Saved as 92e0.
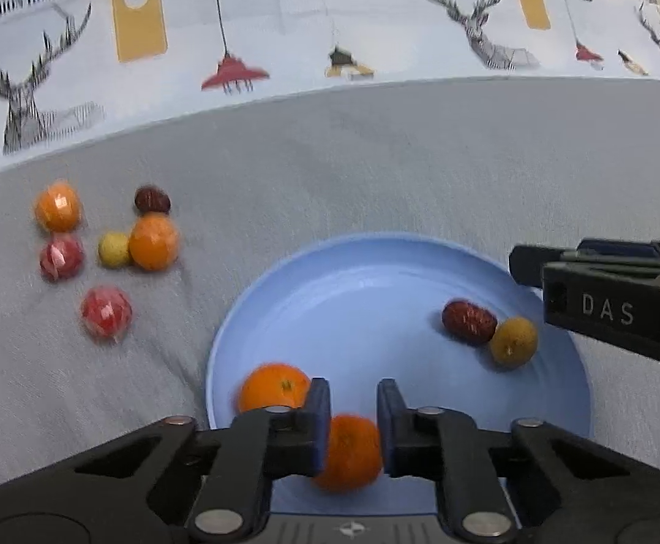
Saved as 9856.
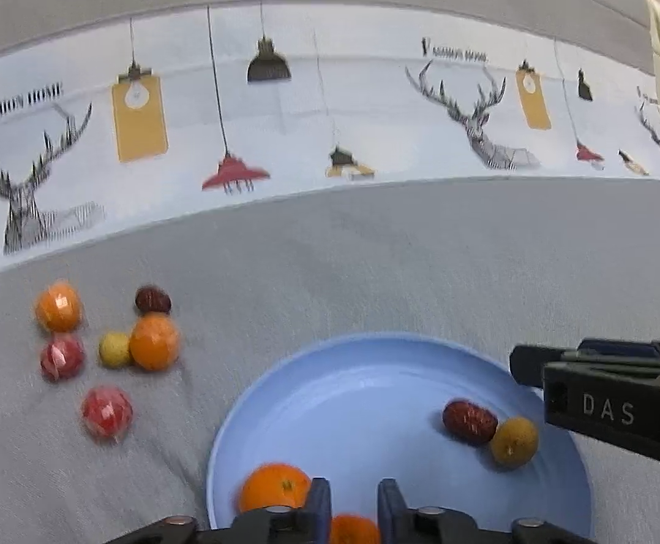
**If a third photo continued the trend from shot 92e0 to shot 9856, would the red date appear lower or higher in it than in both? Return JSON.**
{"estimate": "lower"}

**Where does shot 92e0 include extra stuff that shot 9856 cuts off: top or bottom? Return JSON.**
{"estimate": "bottom"}

